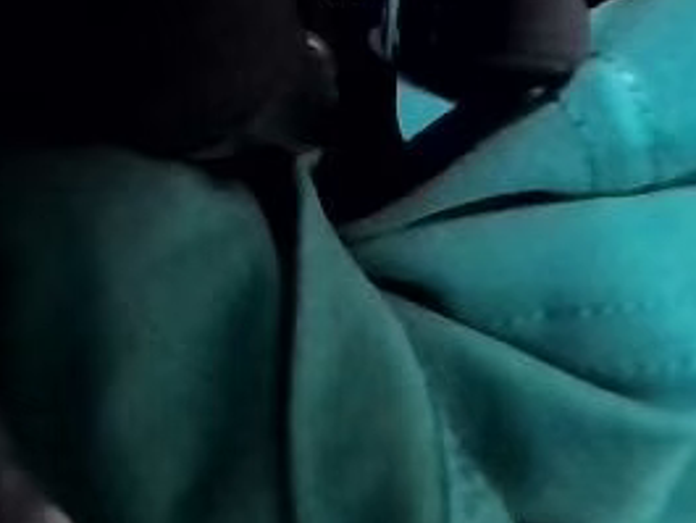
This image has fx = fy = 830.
Q1. Depth reading at point x=116, y=253 (metres)? Roughly is fine.
A1. 0.07 m

Q2. Find out if point x=198, y=277 is farther than 0.03 m from the camera
Answer yes or no.
A2. yes

Q3. Tell me how far into the scene point x=3, y=390 sits, measured from the camera. [metres] Roughly is fine.
A3. 0.08 m

